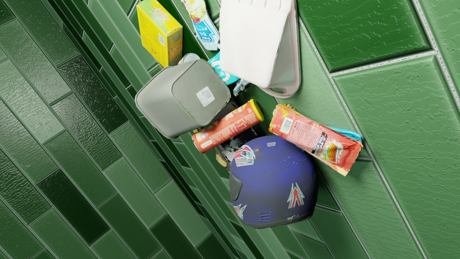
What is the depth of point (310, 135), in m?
0.73
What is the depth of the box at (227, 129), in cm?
111.3
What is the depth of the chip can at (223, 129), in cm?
98.2
